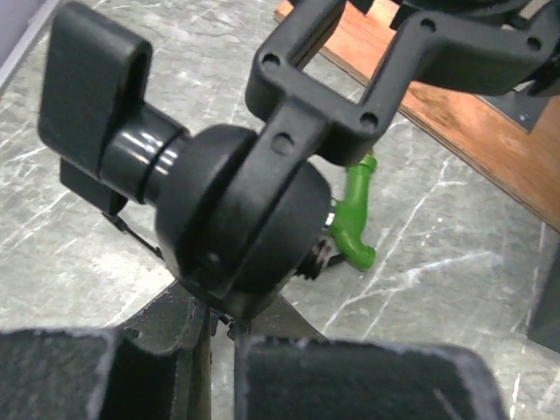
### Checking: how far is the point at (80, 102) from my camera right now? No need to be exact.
That's 9 cm.

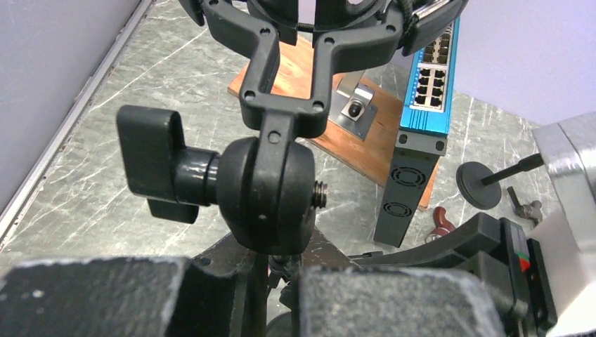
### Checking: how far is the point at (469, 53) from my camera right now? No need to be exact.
That's 69 cm.

